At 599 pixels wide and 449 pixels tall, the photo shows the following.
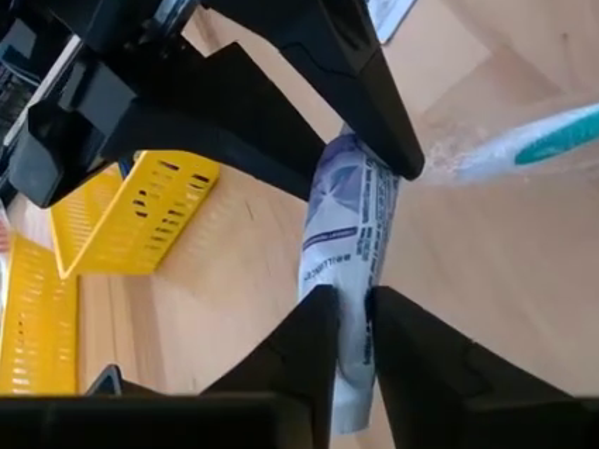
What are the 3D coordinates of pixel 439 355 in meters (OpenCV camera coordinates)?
(0.022, 0.020, 0.070)

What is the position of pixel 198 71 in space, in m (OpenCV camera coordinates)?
(-0.032, -0.048, 0.145)

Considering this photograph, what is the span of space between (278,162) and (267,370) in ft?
0.271

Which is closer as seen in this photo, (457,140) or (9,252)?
(457,140)

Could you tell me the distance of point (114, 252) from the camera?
283 millimetres

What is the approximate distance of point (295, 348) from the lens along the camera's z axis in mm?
74

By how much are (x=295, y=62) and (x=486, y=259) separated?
0.102m

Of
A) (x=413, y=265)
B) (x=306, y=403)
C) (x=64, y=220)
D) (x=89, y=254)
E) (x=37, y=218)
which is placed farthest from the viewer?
(x=37, y=218)

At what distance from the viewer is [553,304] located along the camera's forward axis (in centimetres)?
14.6

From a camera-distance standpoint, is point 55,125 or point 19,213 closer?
point 55,125

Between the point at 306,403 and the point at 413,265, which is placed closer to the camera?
the point at 306,403

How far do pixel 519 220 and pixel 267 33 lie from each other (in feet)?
0.363

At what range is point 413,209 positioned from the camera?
0.194 m

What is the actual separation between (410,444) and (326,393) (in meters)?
0.018

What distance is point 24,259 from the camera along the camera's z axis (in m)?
0.356

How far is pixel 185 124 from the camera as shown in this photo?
0.440 feet

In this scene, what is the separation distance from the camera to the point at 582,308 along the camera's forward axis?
140mm

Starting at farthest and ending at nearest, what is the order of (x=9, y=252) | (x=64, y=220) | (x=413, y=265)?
1. (x=9, y=252)
2. (x=64, y=220)
3. (x=413, y=265)

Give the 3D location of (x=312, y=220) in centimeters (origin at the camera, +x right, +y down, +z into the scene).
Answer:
(0.3, -0.1, 12.1)

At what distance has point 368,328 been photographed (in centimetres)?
9.9

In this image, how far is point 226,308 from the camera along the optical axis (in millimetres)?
254

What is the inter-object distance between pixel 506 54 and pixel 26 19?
0.172 metres
